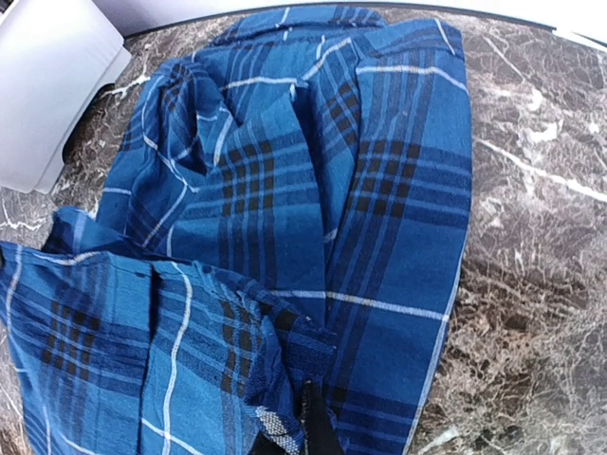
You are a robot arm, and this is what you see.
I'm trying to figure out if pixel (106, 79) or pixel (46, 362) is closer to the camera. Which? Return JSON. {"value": "pixel (46, 362)"}
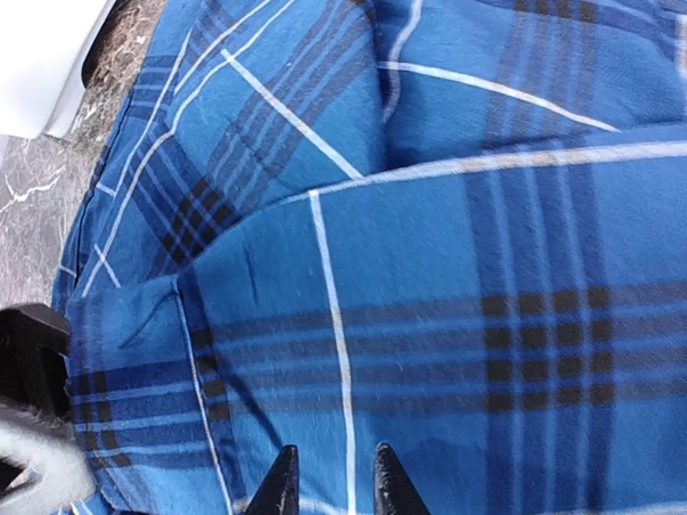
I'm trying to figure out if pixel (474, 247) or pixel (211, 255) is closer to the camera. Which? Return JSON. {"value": "pixel (474, 247)"}
